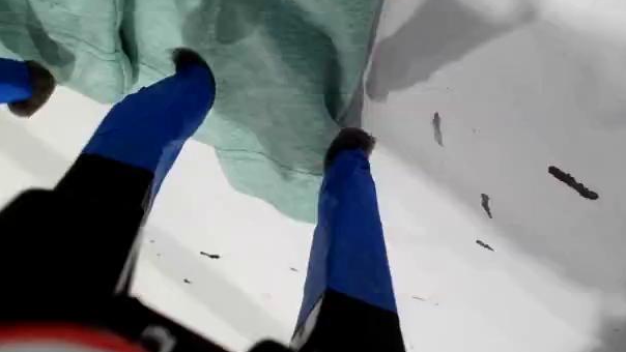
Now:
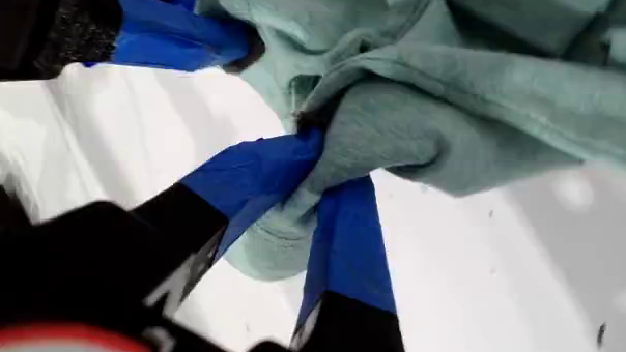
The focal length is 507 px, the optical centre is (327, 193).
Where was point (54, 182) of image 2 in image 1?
out of view
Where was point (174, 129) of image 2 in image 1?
out of view
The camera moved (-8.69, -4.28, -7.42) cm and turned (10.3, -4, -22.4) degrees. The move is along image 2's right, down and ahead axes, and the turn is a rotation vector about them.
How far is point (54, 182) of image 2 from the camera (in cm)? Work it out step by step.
Same point in image 1: out of view, so can't triangulate
Depth by eye: about 65.7 cm
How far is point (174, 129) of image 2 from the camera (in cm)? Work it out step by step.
Same point in image 1: out of view, so can't triangulate
Depth by eye: about 44.7 cm
